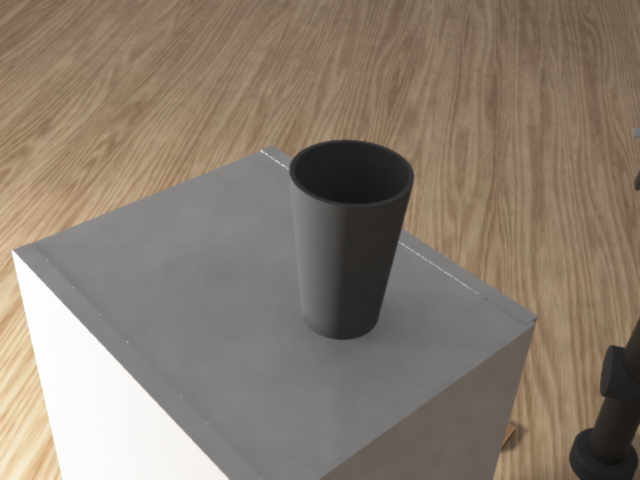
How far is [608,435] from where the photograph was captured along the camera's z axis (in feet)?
3.615

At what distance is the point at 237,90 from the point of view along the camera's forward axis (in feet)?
6.658

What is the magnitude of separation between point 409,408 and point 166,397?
0.141 meters

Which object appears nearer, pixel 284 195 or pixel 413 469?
pixel 413 469

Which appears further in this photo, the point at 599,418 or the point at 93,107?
the point at 93,107

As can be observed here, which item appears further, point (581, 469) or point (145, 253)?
point (581, 469)

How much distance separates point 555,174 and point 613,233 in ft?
0.717

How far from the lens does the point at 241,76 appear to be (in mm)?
2091

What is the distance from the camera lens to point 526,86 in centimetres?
212.3

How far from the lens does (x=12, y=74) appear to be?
2.040 m

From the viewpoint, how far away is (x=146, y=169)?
1728mm

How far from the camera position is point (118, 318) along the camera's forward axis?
1.751 feet

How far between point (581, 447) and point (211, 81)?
1.298m

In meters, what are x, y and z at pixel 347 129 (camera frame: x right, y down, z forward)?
(0.063, -0.252, 1.902)

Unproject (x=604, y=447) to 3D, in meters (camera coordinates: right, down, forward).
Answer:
(0.381, 0.278, 1.116)

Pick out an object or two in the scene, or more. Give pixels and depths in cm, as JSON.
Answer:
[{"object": "cup", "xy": [346, 234], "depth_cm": 46.7}]

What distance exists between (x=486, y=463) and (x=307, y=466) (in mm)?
219

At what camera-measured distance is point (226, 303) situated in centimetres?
55.0
